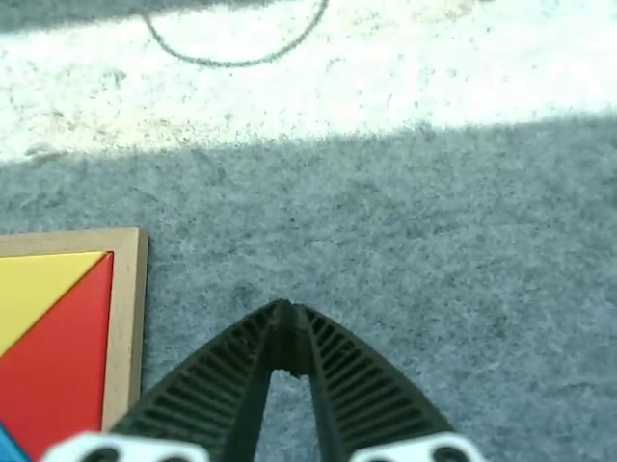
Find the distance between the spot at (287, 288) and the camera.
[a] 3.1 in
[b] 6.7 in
b
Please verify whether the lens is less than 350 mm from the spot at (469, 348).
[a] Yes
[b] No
a
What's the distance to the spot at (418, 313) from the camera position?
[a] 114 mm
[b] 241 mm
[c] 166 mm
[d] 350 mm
c
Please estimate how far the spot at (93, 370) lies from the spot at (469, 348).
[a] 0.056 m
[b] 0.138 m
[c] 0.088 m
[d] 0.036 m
b
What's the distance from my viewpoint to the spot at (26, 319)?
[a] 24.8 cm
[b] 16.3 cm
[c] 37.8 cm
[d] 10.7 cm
b
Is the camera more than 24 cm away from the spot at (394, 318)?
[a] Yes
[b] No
b
